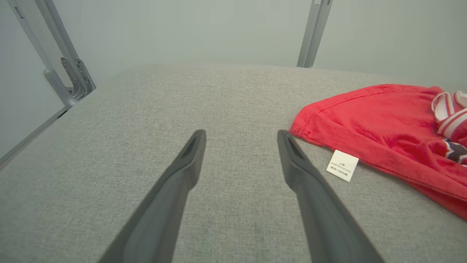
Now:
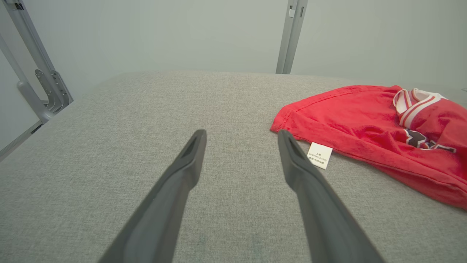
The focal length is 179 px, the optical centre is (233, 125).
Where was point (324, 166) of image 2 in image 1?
[348, 179]
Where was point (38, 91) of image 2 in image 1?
[63, 78]
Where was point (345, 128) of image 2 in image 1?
[375, 135]
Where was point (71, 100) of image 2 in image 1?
[94, 87]
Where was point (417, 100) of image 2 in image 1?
[461, 106]
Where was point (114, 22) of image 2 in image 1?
[133, 11]
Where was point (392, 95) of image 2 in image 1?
[431, 97]
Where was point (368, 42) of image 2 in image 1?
[404, 34]
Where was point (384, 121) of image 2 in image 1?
[420, 128]
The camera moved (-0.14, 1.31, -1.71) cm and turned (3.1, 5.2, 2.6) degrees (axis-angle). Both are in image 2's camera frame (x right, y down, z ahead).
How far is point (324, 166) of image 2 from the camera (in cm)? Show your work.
Match in image 1: (348, 179)
Lens distortion: small
Without the rotation = (348, 179) rotated by (-3.1, -5.2, -2.6) degrees = (330, 182)
Parallax in y = 182 − 166 = 16 px
Pixels from centre = 182 − 125 = 57 px
Depth = (focal length × move down − pixels from centre × move ahead) / parallax = (179 × 1.31 − 57 × (-1.71)) / 16 = (234.49 − (-97.47)) / 16 = 331.96 / 16 = 20.7 cm
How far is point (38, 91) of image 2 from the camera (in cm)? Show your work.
Match in image 1: (63, 78)
Lens distortion: too large to triangulate
Estimated depth ≈ 72.5 cm
